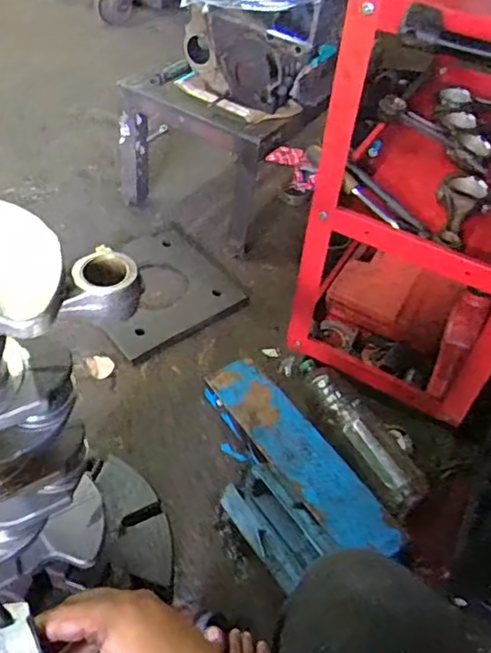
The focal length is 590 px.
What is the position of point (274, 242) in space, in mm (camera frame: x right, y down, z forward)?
(68, -202, 1407)

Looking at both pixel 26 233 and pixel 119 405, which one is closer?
pixel 26 233

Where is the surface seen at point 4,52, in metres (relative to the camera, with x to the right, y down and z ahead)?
(-0.820, -0.931, 1.938)

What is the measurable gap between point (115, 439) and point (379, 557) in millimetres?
472

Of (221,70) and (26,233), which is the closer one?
(26,233)

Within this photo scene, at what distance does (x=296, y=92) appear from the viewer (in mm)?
1275

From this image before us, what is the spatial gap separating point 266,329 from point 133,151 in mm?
520

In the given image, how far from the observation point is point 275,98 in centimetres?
119.1

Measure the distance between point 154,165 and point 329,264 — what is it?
2.196 ft

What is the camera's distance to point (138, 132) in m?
1.302

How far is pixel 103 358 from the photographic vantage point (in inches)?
44.99

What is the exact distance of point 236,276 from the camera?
1.362 meters

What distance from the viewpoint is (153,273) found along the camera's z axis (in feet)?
4.234

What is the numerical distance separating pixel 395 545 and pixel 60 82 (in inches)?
63.42

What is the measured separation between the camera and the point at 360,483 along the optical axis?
98.8 cm

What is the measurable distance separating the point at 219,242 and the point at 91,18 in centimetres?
130.1

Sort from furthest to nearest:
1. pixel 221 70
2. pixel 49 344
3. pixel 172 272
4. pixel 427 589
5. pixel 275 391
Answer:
pixel 172 272 → pixel 221 70 → pixel 275 391 → pixel 427 589 → pixel 49 344

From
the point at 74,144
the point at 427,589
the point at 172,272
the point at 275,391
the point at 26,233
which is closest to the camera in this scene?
the point at 26,233

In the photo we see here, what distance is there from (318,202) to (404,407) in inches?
16.70

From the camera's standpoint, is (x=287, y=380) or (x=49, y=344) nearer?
(x=49, y=344)

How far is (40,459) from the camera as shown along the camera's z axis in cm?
49.9

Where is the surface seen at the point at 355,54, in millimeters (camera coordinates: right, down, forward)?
(135, -335, 717)

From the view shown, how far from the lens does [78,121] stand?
171.2 cm
